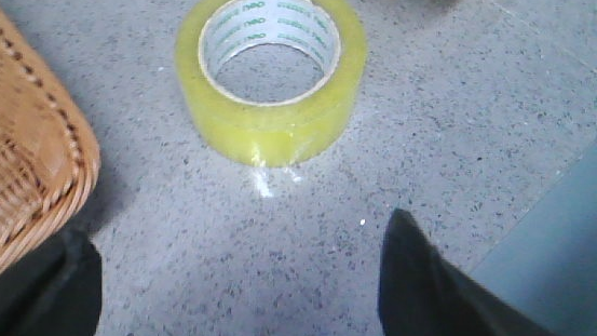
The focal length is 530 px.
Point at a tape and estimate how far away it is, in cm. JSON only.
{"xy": [259, 9], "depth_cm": 33.4}
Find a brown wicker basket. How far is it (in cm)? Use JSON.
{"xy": [3, 160], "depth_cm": 32.0}
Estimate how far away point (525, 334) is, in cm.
7.6
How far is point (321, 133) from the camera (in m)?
0.299
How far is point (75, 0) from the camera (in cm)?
39.1
